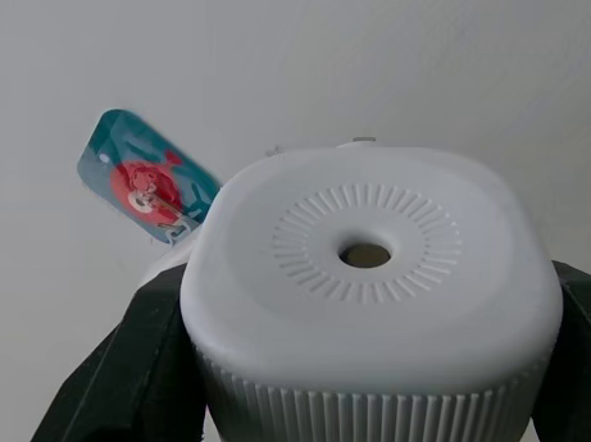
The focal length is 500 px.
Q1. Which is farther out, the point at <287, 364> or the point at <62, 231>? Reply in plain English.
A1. The point at <62, 231> is further away.

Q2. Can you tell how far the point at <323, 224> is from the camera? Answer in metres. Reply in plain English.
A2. About 0.082 metres.

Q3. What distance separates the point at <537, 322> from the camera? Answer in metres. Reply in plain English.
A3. Maybe 0.064 metres.

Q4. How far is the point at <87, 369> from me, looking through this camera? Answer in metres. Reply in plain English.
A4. I'd say 0.064 metres.

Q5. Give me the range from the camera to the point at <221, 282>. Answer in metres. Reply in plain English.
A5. It's about 0.072 metres away.

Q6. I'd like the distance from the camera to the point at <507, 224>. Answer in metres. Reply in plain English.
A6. 0.076 metres, roughly.

